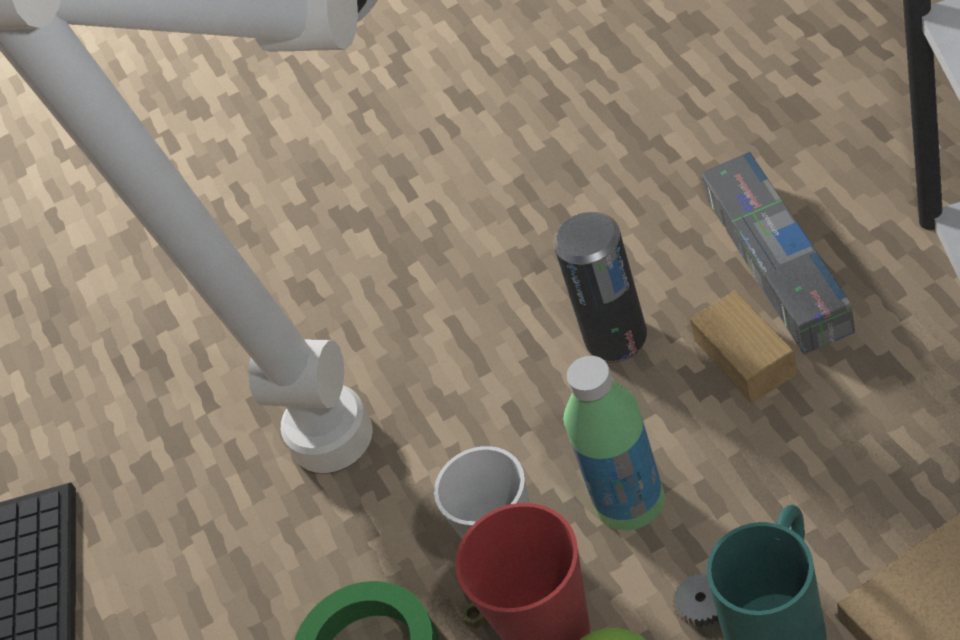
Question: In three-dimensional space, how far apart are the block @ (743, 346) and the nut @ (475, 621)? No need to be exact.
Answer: 30 cm

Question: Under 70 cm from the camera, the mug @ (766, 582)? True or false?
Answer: false

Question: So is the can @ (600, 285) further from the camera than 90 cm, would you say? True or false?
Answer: true

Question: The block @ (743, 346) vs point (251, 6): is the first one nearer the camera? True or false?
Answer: false

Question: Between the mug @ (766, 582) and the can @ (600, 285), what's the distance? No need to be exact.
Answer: 26 cm

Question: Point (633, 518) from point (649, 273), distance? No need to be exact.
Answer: 25 cm

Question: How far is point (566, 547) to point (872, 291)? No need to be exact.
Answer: 36 cm

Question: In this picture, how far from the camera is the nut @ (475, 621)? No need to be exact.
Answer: 128 cm

